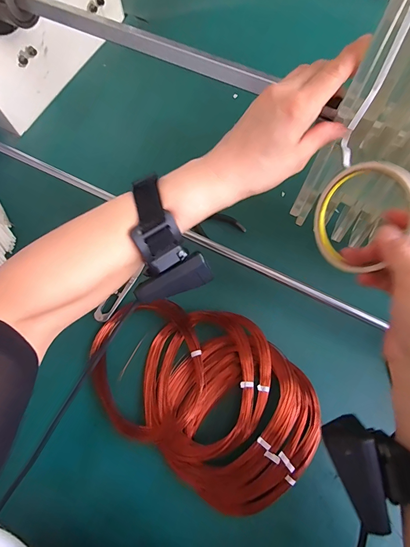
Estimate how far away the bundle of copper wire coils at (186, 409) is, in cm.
35.3
